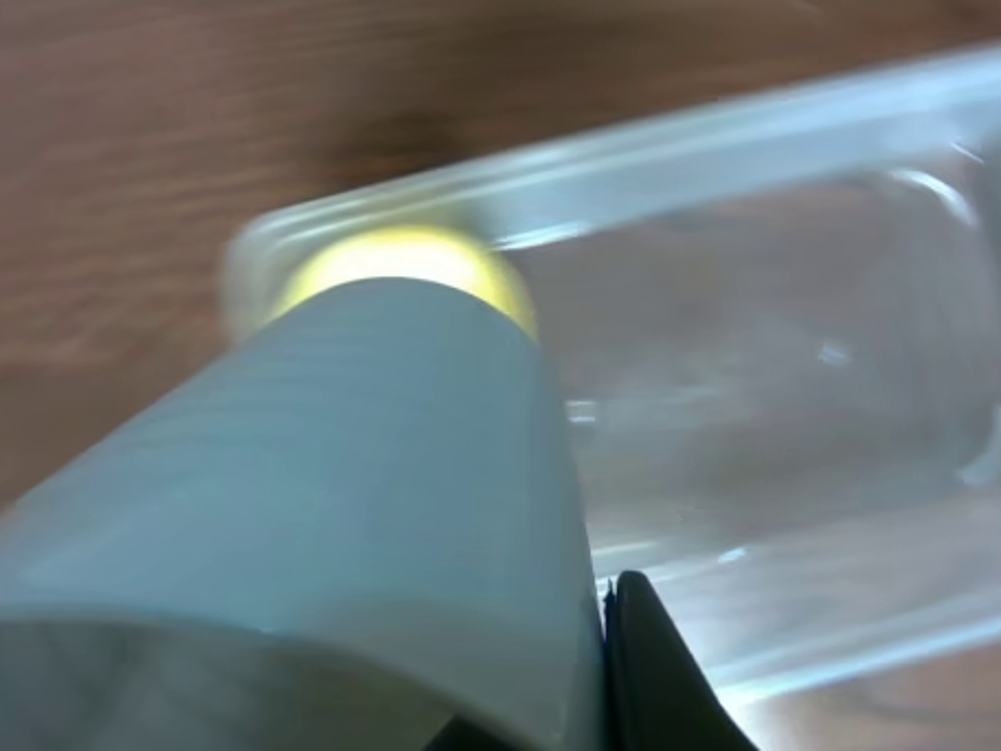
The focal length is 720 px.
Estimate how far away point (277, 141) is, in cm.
31.5
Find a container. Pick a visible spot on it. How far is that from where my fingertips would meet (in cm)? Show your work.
Where the fingertips would meet: at (576, 609), depth ~ 9.5 cm
Container: at (881, 271), depth ~ 32.8 cm
Forward = object depth - fingertip depth = 32.8 - 9.5 = 23.3 cm
Right of the fingertips ~ 13.8 cm
Down from the fingertips ~ -7.3 cm
Straight-line distance = sqrt(forward**2 + right**2 + down**2) = sqrt(23.3**2 + 13.8**2 + (-7.3)**2) = 28.0 cm
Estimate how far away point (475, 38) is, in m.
0.319
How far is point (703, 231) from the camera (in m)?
0.324
